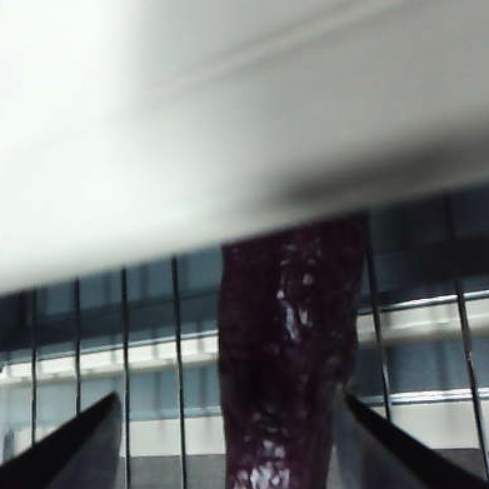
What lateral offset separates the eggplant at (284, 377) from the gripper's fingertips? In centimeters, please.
Measured sideways from the fingers, the position of the eggplant at (284, 377) is 1.3 cm to the right.

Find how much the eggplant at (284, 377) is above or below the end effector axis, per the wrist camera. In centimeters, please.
In the end effector frame, the vertical misalignment between the approach axis and the eggplant at (284, 377) is 0.5 cm up.

